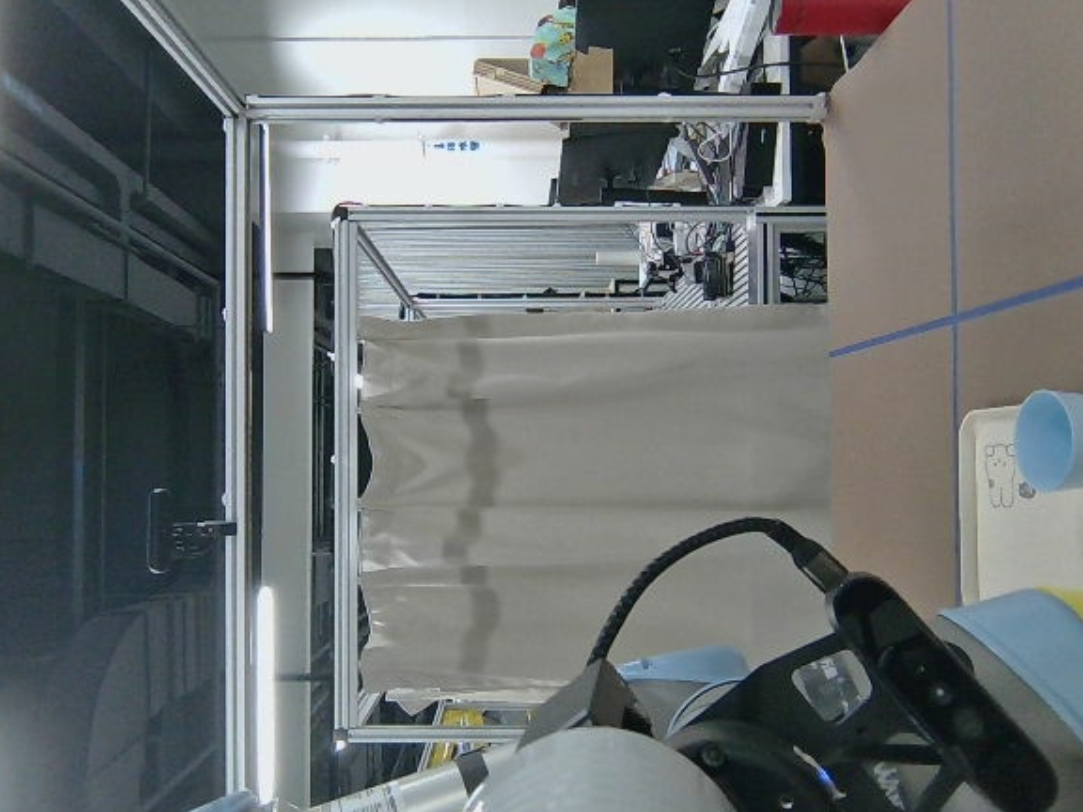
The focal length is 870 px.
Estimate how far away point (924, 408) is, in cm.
103.3
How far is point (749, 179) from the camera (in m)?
2.053
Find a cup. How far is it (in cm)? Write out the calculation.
Pixel: (1068, 431)
Edges: (1069, 393), (1069, 487)
Size in pixels = 487 - 393 = 94 px
Real size ≈ 6.7 cm
Depth = focal length · real size / size in pixels = 870 · 6.7 / 94 = 62.0 cm
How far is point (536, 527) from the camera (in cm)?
193.7
